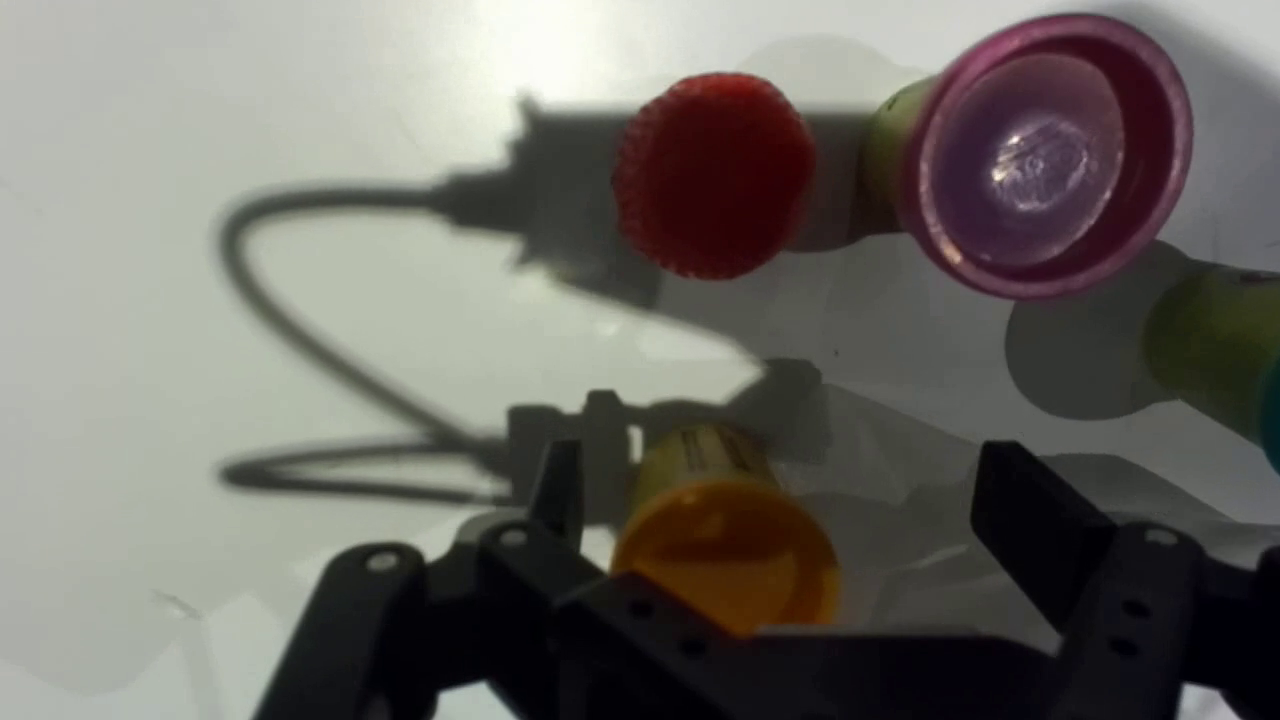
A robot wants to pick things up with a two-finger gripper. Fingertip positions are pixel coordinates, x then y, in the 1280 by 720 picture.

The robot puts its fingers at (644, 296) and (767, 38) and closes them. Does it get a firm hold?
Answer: Yes

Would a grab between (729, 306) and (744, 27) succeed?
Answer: Yes

